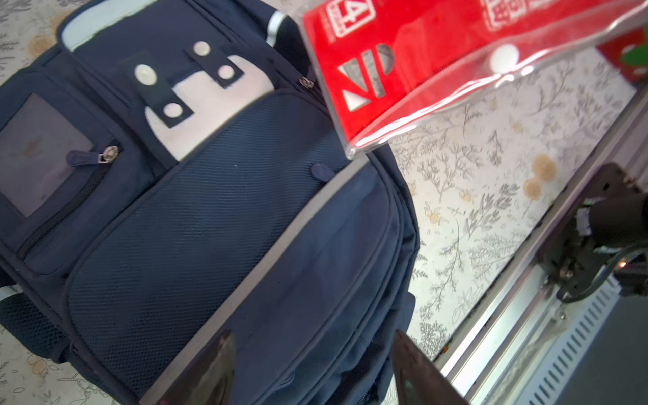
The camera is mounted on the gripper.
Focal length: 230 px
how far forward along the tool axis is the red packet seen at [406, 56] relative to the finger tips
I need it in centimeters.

8.0 cm

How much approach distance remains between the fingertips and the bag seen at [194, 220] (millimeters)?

93 mm

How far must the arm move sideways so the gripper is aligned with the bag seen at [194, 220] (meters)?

0.090 m to the left

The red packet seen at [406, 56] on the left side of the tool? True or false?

False

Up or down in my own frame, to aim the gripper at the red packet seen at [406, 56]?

Up

